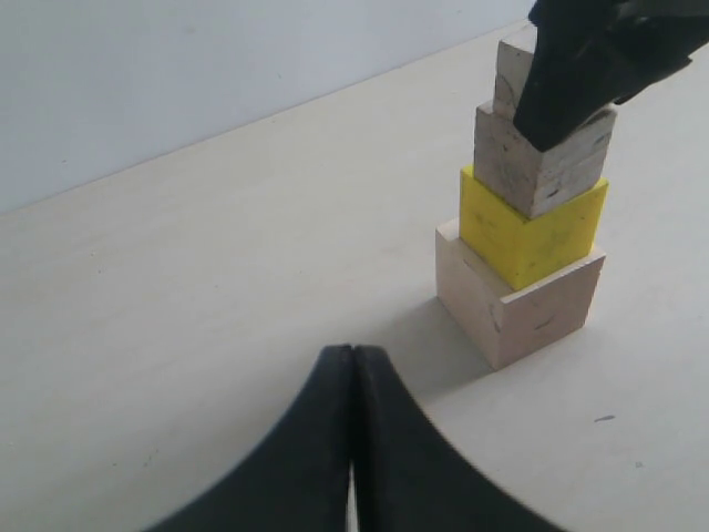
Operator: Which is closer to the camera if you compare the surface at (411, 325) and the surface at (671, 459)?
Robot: The surface at (671, 459)
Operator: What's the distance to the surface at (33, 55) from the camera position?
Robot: 50.4 centimeters
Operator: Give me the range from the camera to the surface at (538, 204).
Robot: 29.1 centimeters
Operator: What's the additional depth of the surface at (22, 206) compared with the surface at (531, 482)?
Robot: 25.1 centimeters
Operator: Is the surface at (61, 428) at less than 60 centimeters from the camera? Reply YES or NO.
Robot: YES
